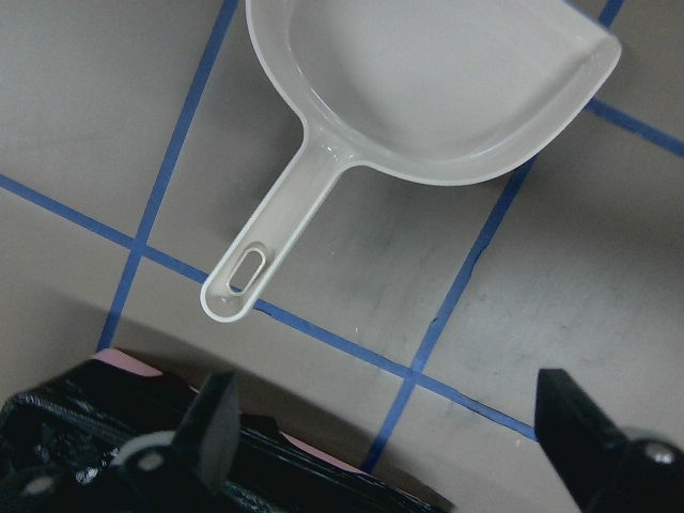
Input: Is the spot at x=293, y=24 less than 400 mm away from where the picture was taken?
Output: yes
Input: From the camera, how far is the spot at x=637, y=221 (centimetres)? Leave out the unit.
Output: 36.1
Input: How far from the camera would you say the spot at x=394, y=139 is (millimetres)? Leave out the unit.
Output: 359
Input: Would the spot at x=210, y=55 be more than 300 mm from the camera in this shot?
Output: yes
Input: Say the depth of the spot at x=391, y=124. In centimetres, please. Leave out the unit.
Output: 35.7
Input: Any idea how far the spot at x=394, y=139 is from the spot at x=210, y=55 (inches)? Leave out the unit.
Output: 5.8
